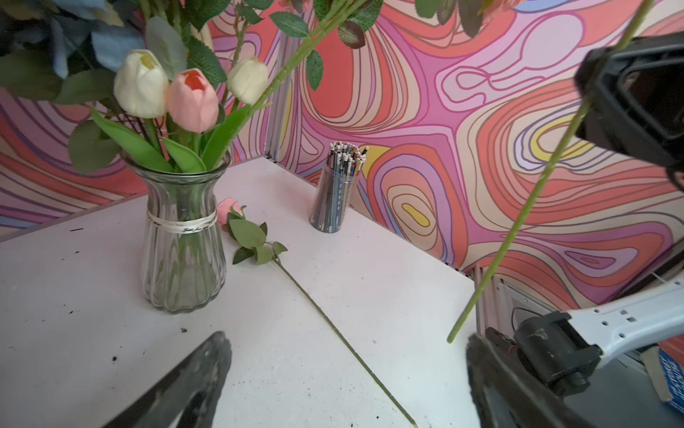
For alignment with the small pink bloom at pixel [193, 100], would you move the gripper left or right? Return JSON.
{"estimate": "left"}

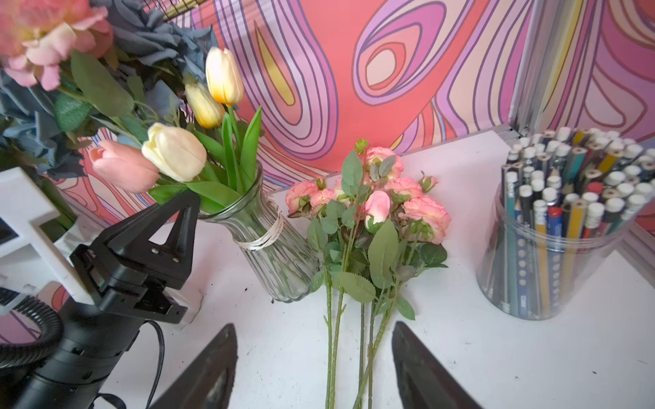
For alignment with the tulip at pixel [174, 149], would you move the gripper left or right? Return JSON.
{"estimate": "left"}

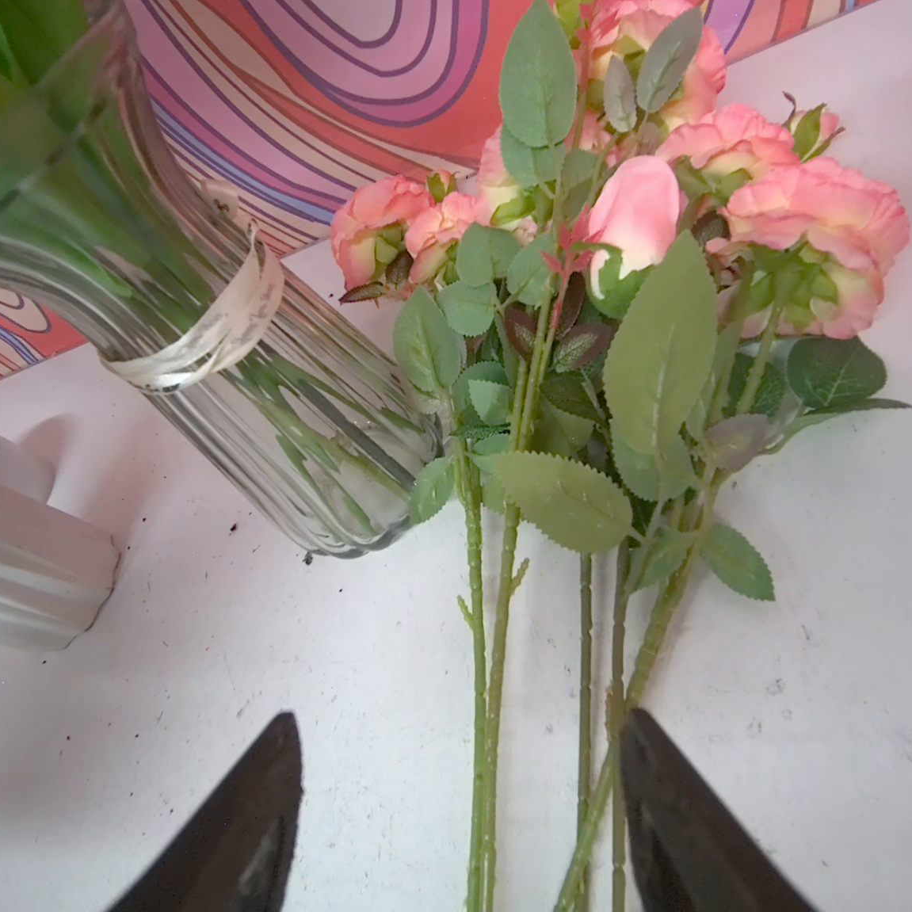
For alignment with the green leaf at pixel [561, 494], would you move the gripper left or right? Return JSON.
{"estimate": "right"}

